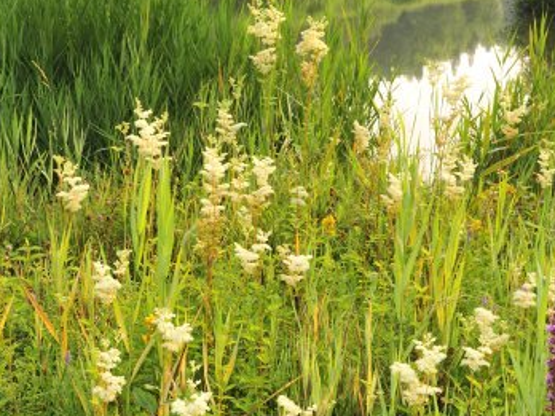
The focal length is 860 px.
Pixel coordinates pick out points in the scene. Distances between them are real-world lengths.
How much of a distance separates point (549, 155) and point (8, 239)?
2.58 metres

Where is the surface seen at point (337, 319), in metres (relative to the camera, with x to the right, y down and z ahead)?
(0.17, 0.33, 2.65)

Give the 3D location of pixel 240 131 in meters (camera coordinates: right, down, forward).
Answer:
(-0.22, -0.45, 5.04)

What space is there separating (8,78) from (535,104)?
329 centimetres

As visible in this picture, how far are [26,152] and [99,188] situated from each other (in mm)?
502

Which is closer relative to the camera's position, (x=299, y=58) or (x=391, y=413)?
(x=391, y=413)

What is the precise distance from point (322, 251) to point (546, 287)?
146cm

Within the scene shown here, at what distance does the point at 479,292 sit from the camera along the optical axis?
118 inches

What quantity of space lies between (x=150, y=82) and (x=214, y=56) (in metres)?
0.53

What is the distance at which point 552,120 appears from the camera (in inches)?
218

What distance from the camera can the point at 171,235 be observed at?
2.51 meters

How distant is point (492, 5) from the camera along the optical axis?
46201mm

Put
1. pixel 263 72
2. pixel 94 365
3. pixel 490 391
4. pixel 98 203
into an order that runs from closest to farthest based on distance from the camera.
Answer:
pixel 94 365
pixel 490 391
pixel 98 203
pixel 263 72

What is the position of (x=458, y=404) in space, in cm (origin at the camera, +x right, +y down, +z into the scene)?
(44, 48, 226)

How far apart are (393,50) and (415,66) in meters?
3.34

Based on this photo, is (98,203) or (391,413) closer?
(391,413)

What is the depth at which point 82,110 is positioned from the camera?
16.7 feet

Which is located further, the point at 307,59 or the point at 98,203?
the point at 307,59

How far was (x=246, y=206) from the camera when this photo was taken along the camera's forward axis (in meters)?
3.24

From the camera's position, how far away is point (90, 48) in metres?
5.36

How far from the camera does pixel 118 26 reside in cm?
550

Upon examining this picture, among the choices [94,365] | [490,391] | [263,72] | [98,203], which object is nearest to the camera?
[94,365]

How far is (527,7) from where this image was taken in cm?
4039
